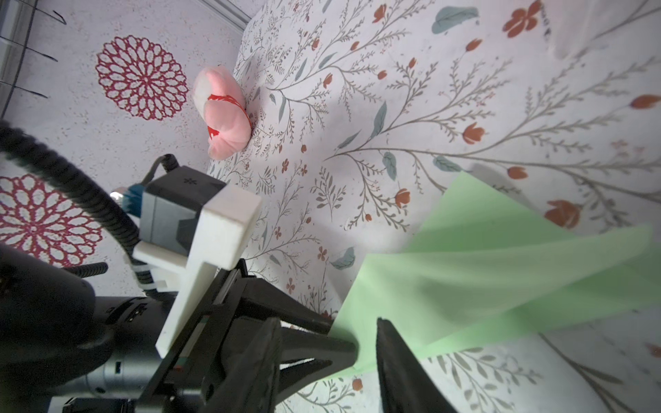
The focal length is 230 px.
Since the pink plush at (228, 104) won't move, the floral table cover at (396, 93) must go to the left in the image to meet it.
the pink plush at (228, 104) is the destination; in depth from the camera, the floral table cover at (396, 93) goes farther
